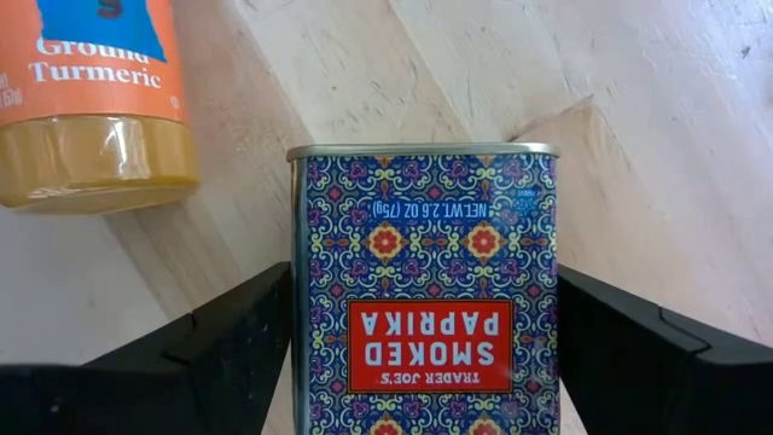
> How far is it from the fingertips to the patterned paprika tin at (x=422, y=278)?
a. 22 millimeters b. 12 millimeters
a. 22 millimeters
